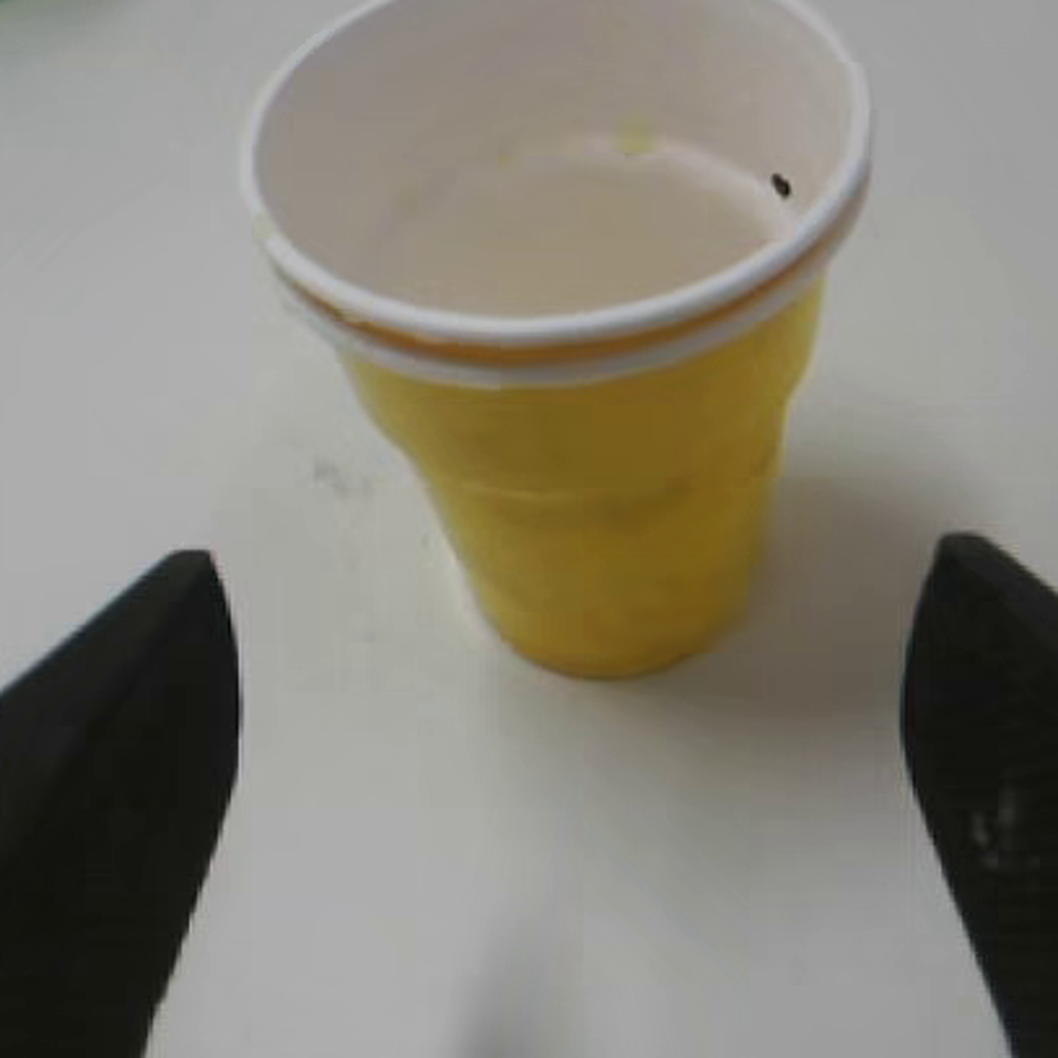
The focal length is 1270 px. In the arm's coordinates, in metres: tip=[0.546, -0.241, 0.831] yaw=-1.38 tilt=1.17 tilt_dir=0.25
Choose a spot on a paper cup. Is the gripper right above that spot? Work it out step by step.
Paper cup: at (592, 447)
Spot straight below the gripper: (634, 882)
Gap right in the image ≈ 0.003 m
Gap up in the image ≈ 0.024 m
Image right, in the arm's axes = (cos(yaw), sin(yaw)) = (cos(-1.38), sin(-1.38)) = (0.190, -0.982)
Image up, in the arm's axes = (-sin(yaw), cos(yaw)) = (0.982, 0.190)
Move = gap right · image right + gap up · image up = 0.003 · (0.190, -0.982) + 0.024 · (0.982, 0.190) = (0.024, 0.002) m
Goal = tip + move = (0.546, -0.241) + (0.024, 0.002) = (0.570, -0.239) m
Length of the move = √(0.024² + 0.002²) = 0.024 m
Lined up (within 0.02 m)? 0.024 ≥ 0.02, so no
